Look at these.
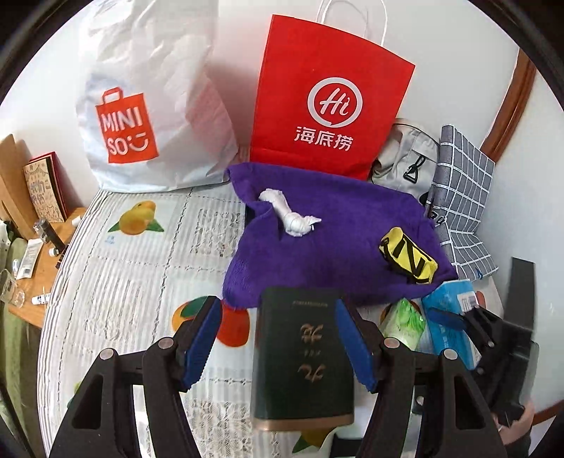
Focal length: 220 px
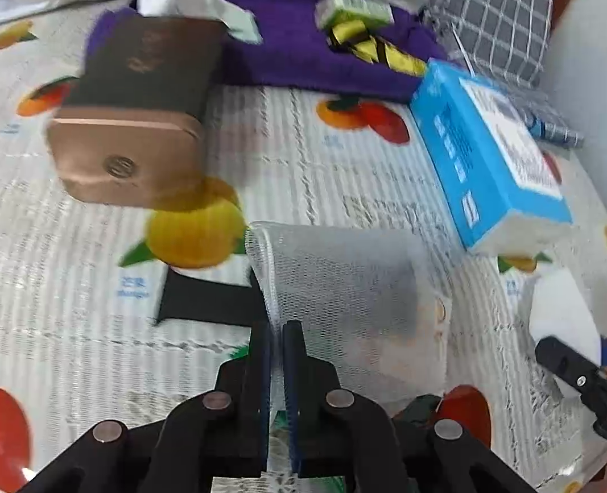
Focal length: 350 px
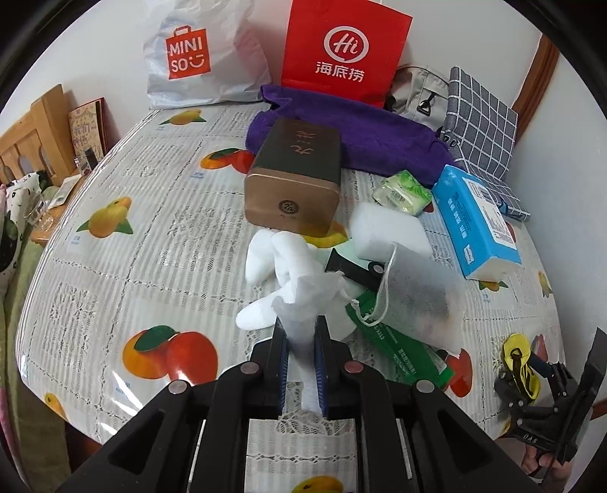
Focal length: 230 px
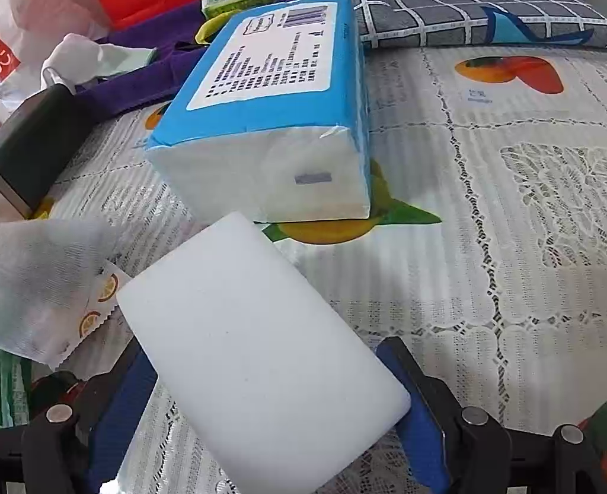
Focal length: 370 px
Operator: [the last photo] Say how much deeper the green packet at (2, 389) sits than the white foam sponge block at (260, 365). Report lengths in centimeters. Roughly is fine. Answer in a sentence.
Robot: How much farther the green packet at (2, 389) is than the white foam sponge block at (260, 365) from the camera: 6 centimeters.
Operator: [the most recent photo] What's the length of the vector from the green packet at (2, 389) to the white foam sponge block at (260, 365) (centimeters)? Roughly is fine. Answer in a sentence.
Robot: The Euclidean distance from the green packet at (2, 389) to the white foam sponge block at (260, 365) measures 18 centimeters.
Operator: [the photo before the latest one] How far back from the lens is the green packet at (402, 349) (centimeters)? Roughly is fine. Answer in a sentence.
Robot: Seen from the camera, the green packet at (402, 349) lies at a depth of 17 centimeters.
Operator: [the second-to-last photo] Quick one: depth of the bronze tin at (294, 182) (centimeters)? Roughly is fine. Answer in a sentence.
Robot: The bronze tin at (294, 182) has a depth from the camera of 18 centimeters.
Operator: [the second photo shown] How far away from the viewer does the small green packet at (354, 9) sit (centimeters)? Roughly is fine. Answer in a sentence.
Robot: Measured from the camera, the small green packet at (354, 9) is 30 centimeters away.
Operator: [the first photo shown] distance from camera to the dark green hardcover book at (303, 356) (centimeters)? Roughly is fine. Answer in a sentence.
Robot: Measured from the camera, the dark green hardcover book at (303, 356) is 15 centimeters away.
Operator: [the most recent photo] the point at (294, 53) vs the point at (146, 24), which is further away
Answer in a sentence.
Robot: Seen from the camera, of the point at (294, 53) and the point at (146, 24) the further one is the point at (146, 24).
